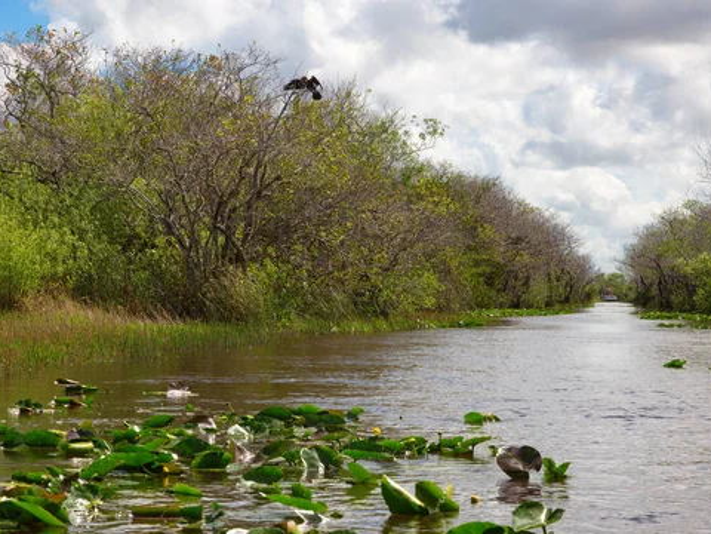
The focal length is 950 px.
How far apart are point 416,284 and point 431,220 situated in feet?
9.22

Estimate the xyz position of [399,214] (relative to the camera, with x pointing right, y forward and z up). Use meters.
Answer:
(1.55, 33.77, 1.86)

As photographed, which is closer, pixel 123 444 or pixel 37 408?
pixel 123 444

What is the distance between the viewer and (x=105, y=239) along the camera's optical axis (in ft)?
93.3

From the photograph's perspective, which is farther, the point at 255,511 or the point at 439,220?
the point at 439,220

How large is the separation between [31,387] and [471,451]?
24.9 ft

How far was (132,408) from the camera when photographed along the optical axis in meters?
11.6

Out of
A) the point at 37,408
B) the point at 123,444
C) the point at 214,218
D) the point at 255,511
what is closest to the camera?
the point at 255,511

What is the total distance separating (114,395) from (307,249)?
56.2ft

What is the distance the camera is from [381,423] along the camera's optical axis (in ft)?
35.1

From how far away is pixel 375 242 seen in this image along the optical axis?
3251 centimetres

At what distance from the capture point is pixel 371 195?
1264 inches

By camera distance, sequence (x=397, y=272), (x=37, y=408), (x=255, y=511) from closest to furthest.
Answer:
(x=255, y=511) < (x=37, y=408) < (x=397, y=272)

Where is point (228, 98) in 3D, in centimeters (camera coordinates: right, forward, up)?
(-370, 2786, 492)

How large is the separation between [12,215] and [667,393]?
20.3m

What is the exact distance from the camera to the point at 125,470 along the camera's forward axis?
24.3 feet

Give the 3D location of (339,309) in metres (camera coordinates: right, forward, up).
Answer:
(-0.50, 30.61, -1.35)

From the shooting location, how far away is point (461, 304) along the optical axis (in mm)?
48990

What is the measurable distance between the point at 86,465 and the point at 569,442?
468 cm

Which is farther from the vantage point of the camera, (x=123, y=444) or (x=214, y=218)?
(x=214, y=218)

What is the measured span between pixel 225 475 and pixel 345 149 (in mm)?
27515

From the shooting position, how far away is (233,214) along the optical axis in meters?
27.8

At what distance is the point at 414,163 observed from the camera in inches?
1984
